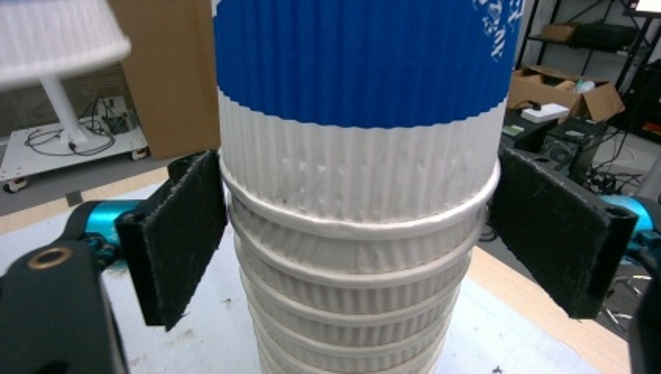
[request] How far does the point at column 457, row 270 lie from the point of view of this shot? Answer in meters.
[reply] 0.084 meters
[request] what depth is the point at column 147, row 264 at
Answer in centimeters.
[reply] 6.7 centimeters
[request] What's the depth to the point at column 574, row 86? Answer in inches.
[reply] 86.7 inches
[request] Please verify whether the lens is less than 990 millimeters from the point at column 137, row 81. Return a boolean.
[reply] false
